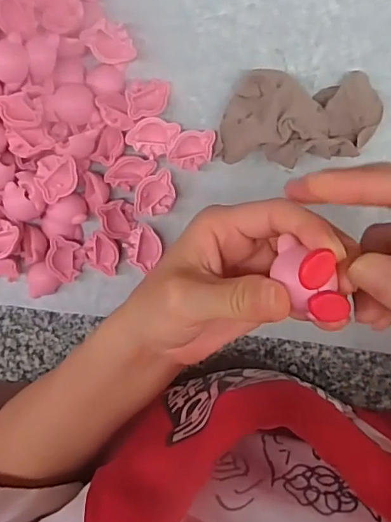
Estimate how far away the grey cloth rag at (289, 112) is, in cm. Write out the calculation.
Edge pixels: (222, 117), (380, 120)
Real size ≈ 11.2 cm
Apparent size = √((380 − 222)² + (120 − 117)²) = 158 px
Focal length ≈ 500 px
Distance from the camera = focal length × real size ÷ apparent size = 500 × 11.2 ÷ 158 = 35.4 cm
